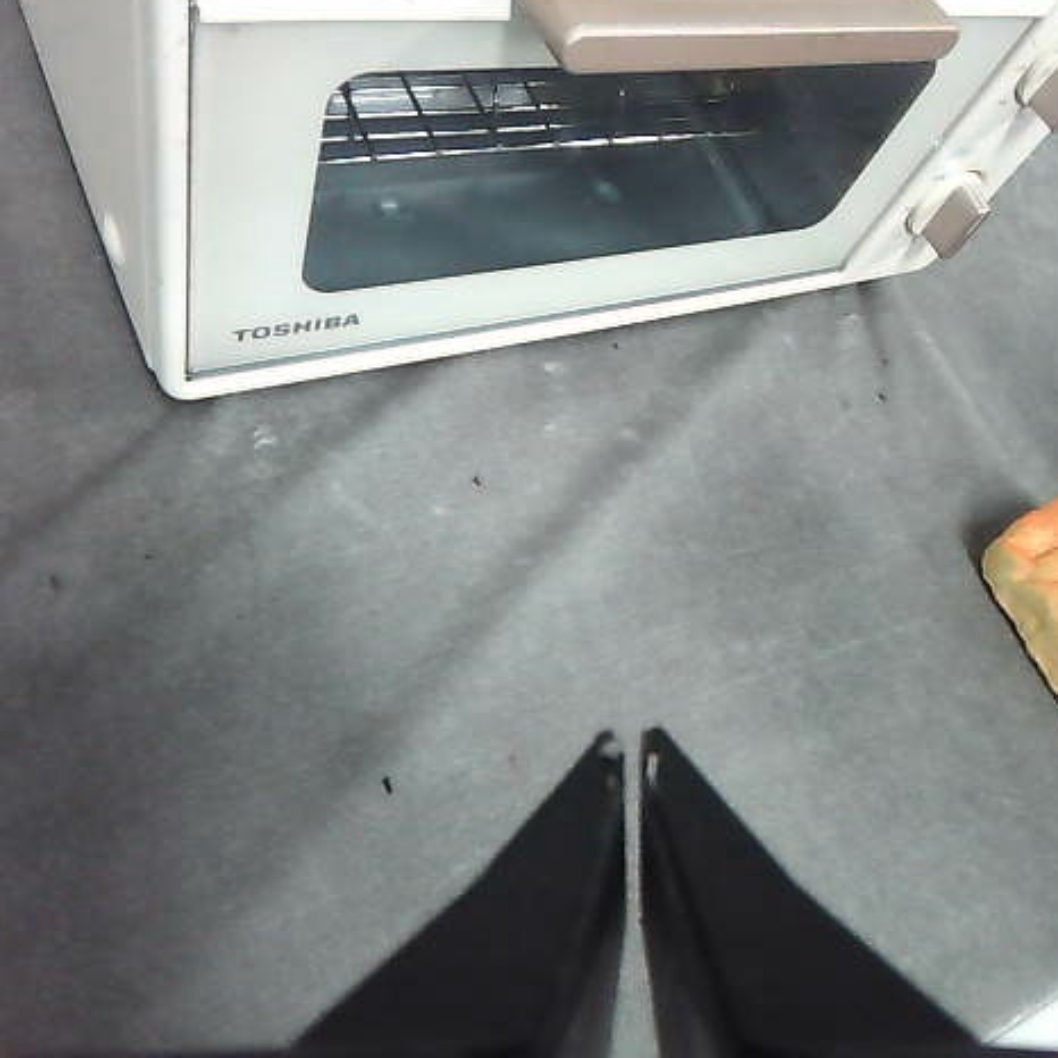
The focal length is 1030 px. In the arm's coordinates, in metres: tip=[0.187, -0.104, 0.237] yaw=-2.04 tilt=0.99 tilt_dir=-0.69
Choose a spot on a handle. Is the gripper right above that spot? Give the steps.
Handle: at (614, 23)
Spot straight below the gripper: (401, 1006)
Gap right in the picture: about -0.001 m
Gap up in the picture: about 0.182 m
Picture right, in the arm's axes = (cos(yaw), sin(yaw)) = (cos(-2.04), sin(-2.04)) = (-0.452, -0.892)
Picture up, in the arm's axes = (-sin(yaw), cos(yaw)) = (0.892, -0.452)
Move = gap right * picture right + gap up * picture up = -0.001 * (-0.452, -0.892) + 0.182 * (0.892, -0.452) = (0.163, -0.081) m
New position = tip + move = (0.187, -0.104) + (0.163, -0.081) = (0.350, -0.185) m
Length of the move = sqrt(0.163^2 + (-0.081)^2) = 0.182 m
Lined up (within 0.02 m)? 0.182 >= 0.02, so no
